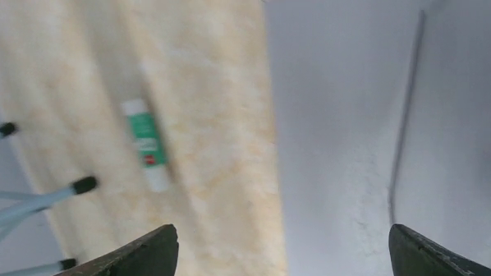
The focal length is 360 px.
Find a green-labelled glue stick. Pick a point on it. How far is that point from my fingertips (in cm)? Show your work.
Where the fingertips would meet: at (283, 232), depth ≈ 14.9 cm
Green-labelled glue stick: at (145, 135), depth ≈ 30.8 cm
Ahead = object depth − fingertip depth = 30.8 − 14.9 = 15.9 cm
Right of the fingertips ≈ -12.4 cm
Down from the fingertips ≈ -6.2 cm
Straight-line distance = √(ahead² + right² + down²) = √(15.9² + (-12.4)² + (-6.2)²) = 21.1 cm
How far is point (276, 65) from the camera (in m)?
0.22
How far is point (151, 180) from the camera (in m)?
0.32
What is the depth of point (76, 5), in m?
0.33
